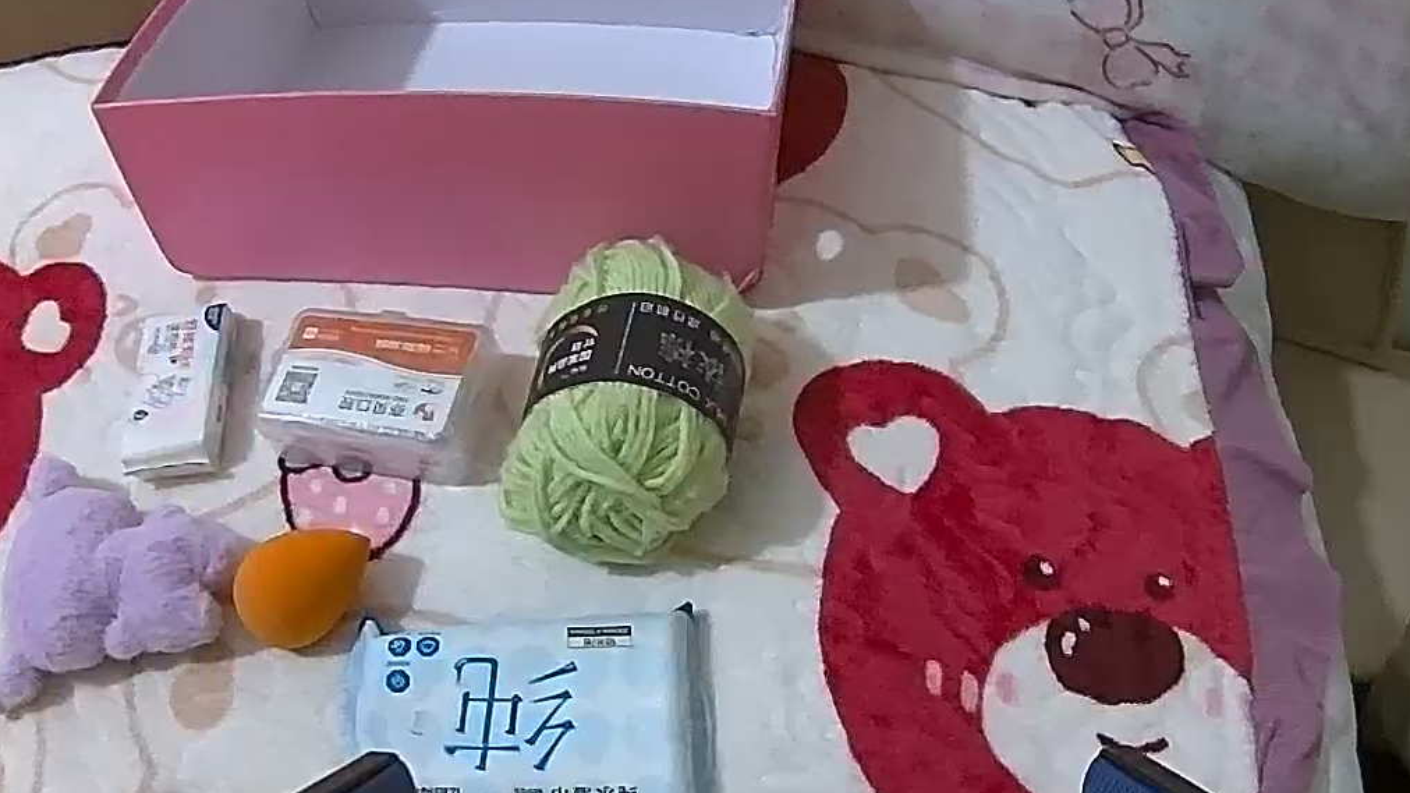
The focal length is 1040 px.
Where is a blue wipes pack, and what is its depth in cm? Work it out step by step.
Location: (535, 725)
Edges: (357, 750), (712, 723)
Span in the image = √((712 − 357)² + (750 − 723)²) = 356 px
Real span ≈ 11.9 cm
Depth = focal length × real span / span in the image = 1040 × 11.9 / 356 = 34.8 cm
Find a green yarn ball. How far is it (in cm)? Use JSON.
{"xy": [633, 418], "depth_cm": 32.8}
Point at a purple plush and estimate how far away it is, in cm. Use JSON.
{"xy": [96, 579], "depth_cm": 32.9}
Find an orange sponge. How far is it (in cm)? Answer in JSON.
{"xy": [298, 586], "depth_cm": 33.7}
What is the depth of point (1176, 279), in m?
0.44
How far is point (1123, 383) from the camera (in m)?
0.42
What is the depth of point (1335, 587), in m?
0.38
